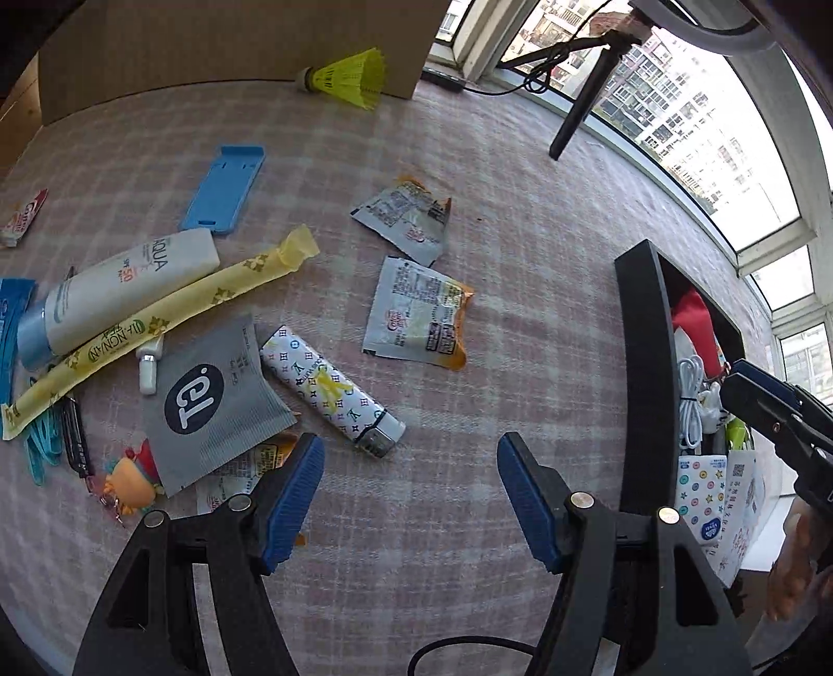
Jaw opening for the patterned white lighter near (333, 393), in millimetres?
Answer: approximately 21 millimetres
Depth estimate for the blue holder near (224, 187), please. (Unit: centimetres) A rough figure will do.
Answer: approximately 16 centimetres
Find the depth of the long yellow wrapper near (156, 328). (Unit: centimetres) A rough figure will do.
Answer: approximately 12 centimetres
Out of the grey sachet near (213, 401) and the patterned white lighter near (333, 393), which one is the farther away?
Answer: the patterned white lighter
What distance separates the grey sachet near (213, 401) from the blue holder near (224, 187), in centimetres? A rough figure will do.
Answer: approximately 14 centimetres
